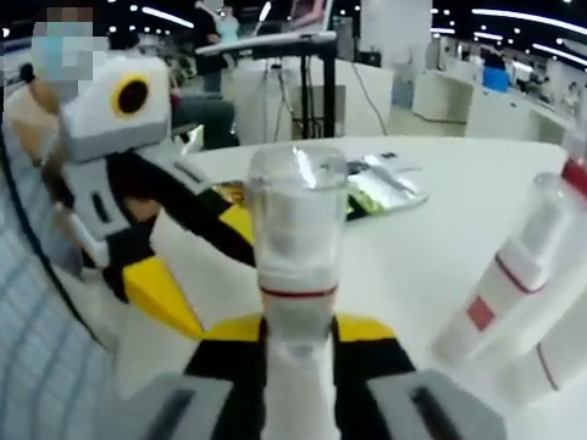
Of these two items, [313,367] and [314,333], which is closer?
[314,333]

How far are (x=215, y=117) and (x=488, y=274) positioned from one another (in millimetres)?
1530

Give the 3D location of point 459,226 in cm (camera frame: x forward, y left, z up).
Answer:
(23.7, -18.0, -0.9)

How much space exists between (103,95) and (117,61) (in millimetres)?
22

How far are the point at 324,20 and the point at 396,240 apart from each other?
42.5cm

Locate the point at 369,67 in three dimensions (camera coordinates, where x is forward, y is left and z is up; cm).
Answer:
(167.0, -58.5, 117.7)

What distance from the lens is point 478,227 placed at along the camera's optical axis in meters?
0.234

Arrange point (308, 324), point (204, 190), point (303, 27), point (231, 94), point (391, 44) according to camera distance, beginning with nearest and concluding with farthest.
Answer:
point (308, 324) < point (204, 190) < point (303, 27) < point (231, 94) < point (391, 44)

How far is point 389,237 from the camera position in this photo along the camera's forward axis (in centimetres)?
22.9

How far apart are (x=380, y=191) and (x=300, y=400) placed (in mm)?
239

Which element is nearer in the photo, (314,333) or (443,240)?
(314,333)

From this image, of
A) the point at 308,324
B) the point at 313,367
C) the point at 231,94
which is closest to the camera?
the point at 308,324

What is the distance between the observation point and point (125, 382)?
11.4 centimetres

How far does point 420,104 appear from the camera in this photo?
2845 mm

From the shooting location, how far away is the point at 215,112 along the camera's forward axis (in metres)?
1.356

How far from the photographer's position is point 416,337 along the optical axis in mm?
146

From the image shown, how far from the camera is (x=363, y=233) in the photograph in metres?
0.234

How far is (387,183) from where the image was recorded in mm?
308

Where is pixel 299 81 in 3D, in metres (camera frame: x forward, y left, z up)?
(1.516, -0.036, 0.918)

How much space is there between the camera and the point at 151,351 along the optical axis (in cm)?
13.6

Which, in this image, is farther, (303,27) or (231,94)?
(231,94)

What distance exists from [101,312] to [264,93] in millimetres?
1590

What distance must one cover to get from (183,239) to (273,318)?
0.161 m
